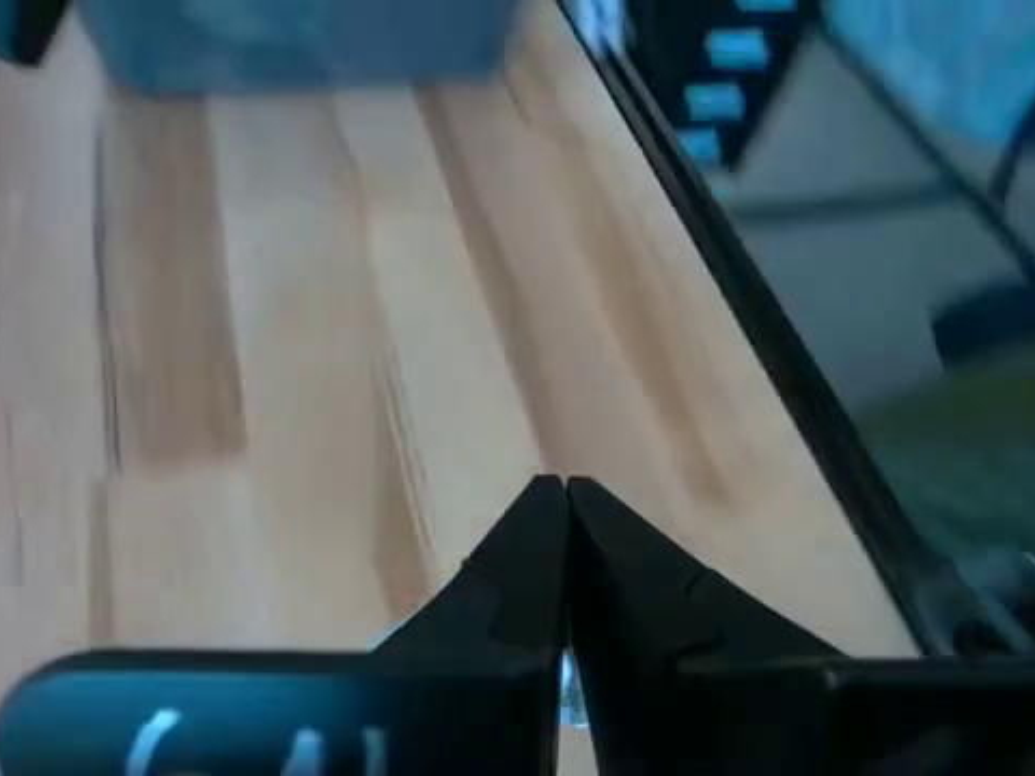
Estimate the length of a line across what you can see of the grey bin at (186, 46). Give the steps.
Real size ≈ 16.5 cm
Edges: (98, 47), (505, 47)
Size in pixels = 505 − 98 = 407 px
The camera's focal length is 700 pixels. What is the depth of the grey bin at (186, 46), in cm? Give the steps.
Distance = focal length × real size / size in pixels = 700 × 16.5 / 407 = 28.4 cm
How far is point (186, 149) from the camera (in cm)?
26.6
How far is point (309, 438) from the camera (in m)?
0.208
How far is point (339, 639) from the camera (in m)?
0.179
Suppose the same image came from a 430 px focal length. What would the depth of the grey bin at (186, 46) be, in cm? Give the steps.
Distance = focal length × real size / size in pixels = 430 × 16.5 / 407 = 17.4 cm
